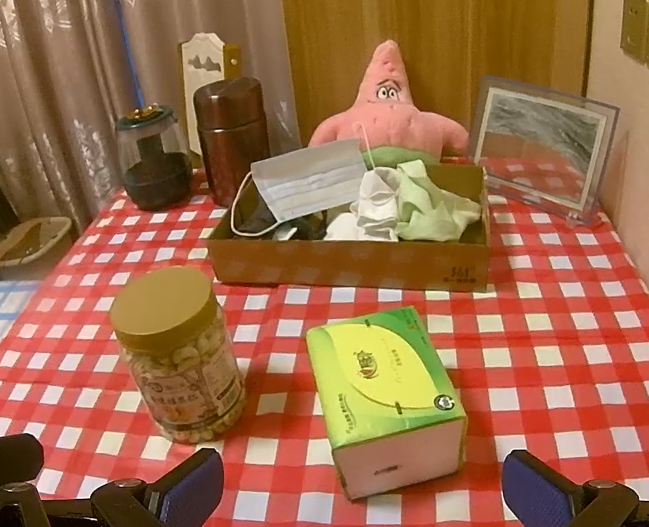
Is the distance from the camera to pixel [508, 346] greater than the distance to pixel [613, 257]? Format: JSON -> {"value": false}
